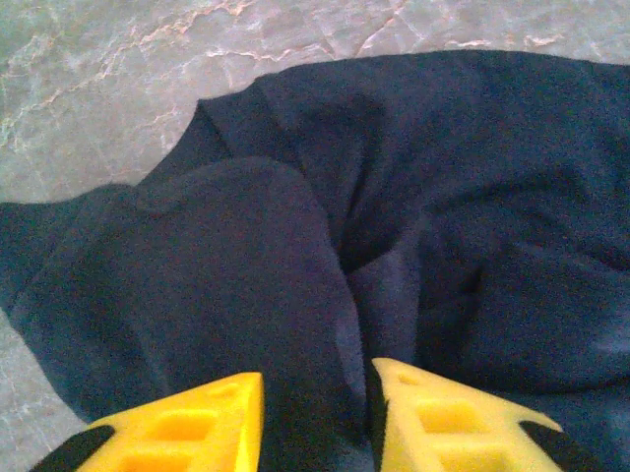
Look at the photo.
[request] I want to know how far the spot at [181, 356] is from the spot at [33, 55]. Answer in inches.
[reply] 5.6 in
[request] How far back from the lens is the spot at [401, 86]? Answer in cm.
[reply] 15.3 cm
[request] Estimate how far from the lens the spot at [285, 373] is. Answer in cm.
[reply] 10.7 cm
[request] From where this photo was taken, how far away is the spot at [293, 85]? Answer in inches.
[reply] 6.0 in
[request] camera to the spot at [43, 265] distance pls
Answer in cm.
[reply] 13.5 cm
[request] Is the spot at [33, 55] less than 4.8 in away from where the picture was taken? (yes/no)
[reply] no
